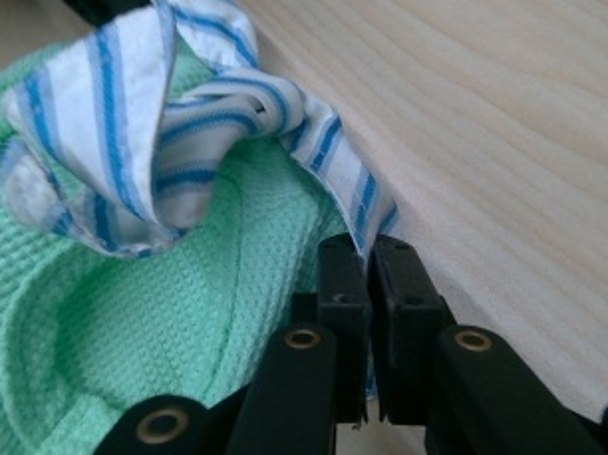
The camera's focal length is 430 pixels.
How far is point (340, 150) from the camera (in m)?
0.10
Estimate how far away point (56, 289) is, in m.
0.09
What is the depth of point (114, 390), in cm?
9.1
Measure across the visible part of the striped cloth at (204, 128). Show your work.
True span ≈ 6.9 cm
Endpoints: (16, 130), (342, 127)
Apparent span = √((342 - 16)² + (130 - 127)²) = 326 px
